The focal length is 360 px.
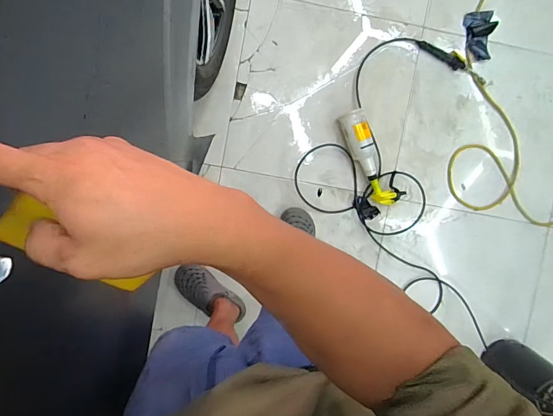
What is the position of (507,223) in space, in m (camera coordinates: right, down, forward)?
(0.823, 0.051, 1.276)

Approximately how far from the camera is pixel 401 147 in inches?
50.04

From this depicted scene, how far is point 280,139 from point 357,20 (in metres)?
0.492

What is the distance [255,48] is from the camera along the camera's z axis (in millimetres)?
1214

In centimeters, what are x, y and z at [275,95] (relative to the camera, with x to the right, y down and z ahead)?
(-0.3, -39.4, 124.1)

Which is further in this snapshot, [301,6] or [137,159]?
[301,6]

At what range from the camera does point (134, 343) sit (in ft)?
2.229

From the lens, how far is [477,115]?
127.5 centimetres

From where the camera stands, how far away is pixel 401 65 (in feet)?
4.088

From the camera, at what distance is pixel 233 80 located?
4.003ft

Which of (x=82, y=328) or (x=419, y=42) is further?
(x=419, y=42)

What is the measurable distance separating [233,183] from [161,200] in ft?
3.521

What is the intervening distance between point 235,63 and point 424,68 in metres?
0.661

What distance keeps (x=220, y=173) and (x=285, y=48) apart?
0.488 meters

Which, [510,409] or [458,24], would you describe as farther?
[458,24]

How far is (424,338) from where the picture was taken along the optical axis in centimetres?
26.9

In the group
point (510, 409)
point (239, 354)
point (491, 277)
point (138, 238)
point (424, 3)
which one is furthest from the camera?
point (491, 277)

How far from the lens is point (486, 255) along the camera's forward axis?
4.498 ft

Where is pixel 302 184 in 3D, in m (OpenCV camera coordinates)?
(0.092, -0.086, 1.270)

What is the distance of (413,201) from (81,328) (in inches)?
41.20

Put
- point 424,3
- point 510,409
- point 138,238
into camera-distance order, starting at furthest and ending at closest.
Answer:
1. point 424,3
2. point 510,409
3. point 138,238

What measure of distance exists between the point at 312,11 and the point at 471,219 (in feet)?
3.117

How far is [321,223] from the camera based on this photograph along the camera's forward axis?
128.3 centimetres
